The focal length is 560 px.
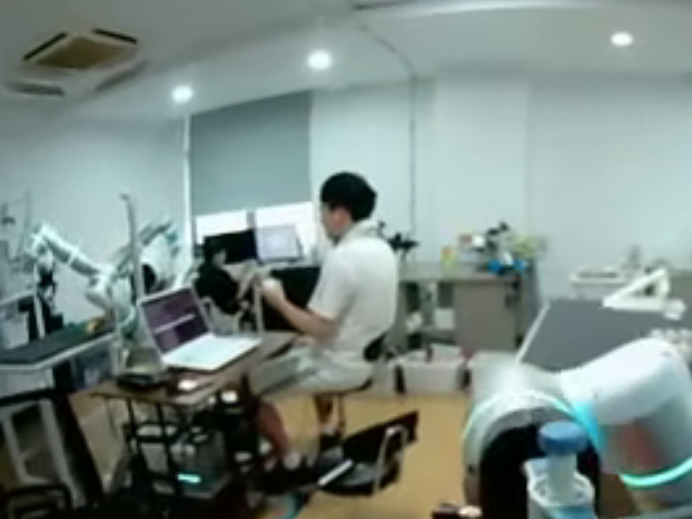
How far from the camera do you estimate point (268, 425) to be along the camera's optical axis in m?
2.46

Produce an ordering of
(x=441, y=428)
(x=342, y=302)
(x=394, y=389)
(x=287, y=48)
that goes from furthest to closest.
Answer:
(x=287, y=48) → (x=394, y=389) → (x=441, y=428) → (x=342, y=302)

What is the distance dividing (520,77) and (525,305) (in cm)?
211.5

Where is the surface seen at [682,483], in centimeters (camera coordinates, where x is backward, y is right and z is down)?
(-36.1, 26.6, 17.9)

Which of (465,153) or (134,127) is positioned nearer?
(465,153)

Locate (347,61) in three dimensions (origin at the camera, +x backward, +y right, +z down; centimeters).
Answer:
(-464.6, -9.0, -170.3)

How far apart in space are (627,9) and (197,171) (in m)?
4.77

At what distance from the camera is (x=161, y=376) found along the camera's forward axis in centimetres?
184.8

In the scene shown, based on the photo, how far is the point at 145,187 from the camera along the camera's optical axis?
19.245ft

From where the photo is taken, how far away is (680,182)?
4307mm

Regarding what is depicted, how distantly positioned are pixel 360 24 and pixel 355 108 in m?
1.84

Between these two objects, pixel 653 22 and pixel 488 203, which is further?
pixel 488 203

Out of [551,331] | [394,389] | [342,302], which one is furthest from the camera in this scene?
[394,389]

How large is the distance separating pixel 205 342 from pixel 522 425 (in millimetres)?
2033

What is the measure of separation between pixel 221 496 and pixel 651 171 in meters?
4.29

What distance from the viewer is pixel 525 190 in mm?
4661

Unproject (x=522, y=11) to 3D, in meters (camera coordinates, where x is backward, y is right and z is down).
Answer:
(-3.310, 1.012, -1.678)

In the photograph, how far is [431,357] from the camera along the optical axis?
3548mm

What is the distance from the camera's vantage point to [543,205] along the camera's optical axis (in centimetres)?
477.6

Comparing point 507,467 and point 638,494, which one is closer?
point 507,467

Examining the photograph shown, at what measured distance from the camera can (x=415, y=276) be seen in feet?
12.73

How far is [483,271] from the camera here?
147.00 inches

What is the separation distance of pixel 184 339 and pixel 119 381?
1.168 ft
